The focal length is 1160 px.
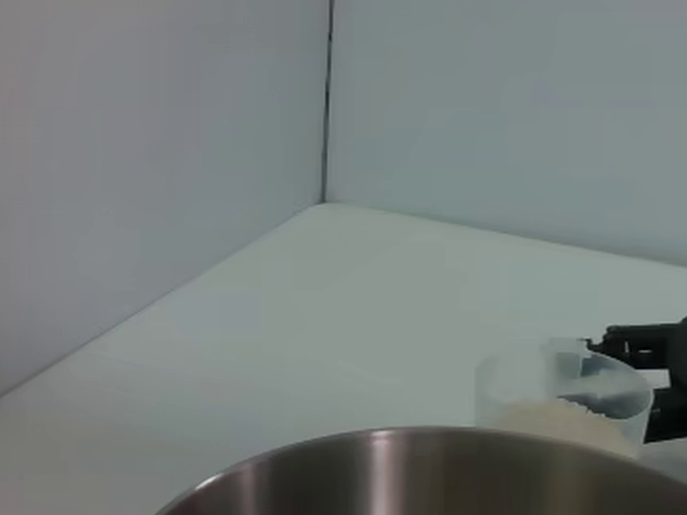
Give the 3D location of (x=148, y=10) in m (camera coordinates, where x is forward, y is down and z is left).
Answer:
(0.649, -0.135, 0.107)

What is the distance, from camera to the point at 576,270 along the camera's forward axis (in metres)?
0.802

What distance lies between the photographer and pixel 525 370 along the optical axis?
0.537 metres

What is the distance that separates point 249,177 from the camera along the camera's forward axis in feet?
2.612

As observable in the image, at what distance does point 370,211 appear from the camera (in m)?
0.897

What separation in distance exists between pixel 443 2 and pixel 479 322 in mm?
247

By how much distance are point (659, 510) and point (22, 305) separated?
1.145ft

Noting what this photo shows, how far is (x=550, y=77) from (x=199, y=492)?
1.747ft

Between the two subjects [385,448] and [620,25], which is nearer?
[385,448]

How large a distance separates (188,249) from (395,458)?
0.366m

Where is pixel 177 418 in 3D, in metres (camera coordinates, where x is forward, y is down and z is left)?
(0.586, 0.082, 0.085)

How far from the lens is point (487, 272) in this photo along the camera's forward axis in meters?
0.791

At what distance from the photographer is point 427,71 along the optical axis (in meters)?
0.849

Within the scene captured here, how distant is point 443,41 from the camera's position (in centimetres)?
83.8

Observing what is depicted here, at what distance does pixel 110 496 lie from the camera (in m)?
0.517

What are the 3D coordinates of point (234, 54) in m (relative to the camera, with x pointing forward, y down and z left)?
(0.745, -0.128, 0.069)

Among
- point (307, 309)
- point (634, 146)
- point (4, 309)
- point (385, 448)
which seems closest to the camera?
point (385, 448)

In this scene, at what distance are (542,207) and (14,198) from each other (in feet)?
1.345

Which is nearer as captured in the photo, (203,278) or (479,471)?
(479,471)

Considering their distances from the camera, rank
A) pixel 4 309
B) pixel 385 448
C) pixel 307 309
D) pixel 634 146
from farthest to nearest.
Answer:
1. pixel 634 146
2. pixel 307 309
3. pixel 4 309
4. pixel 385 448

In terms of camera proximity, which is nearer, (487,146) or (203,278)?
(203,278)

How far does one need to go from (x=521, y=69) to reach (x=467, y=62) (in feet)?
0.127

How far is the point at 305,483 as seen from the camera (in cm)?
38.8
